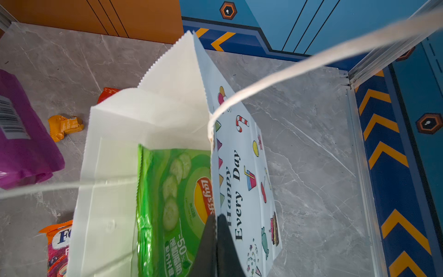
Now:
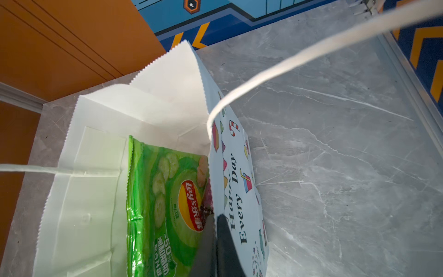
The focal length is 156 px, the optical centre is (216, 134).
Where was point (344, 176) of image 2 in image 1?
[302, 203]
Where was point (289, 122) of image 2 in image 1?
[275, 147]
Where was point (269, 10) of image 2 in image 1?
[285, 48]
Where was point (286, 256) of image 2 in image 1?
hidden
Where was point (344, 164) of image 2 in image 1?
[305, 194]
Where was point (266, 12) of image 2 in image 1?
[282, 49]
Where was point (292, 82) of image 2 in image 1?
[286, 115]
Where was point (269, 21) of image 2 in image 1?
[282, 57]
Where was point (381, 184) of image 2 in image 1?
[325, 216]
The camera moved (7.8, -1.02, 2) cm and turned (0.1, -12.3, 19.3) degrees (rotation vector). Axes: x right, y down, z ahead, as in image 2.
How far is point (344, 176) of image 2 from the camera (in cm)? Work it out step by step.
In image 1: (302, 203)
Lens distortion: small
Without the rotation = (302, 203) rotated by (-0.1, 12.3, -19.3) degrees = (375, 171)
Shift in x = 375 - 344 = 31 px
Pixels from centre = 375 - 216 = 159 px
Depth = (focal length × move right - pixels from centre × move ahead) / shift = (156 × 7.8 - 159 × 2) / 31 = (1216.8 - 318) / 31 = 898.8 / 31 = 29.0 cm
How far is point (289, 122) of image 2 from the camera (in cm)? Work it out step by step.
In image 1: (275, 147)
Lens distortion: small
Without the rotation = (275, 147) rotated by (-0.1, 12.3, -19.3) degrees = (318, 120)
Shift in x = 318 - 289 = 29 px
Pixels from centre = 318 - 216 = 102 px
Depth = (focal length × move right - pixels from centre × move ahead) / shift = (156 × 7.8 - 102 × 2) / 29 = (1216.8 - 204) / 29 = 1012.8 / 29 = 34.9 cm
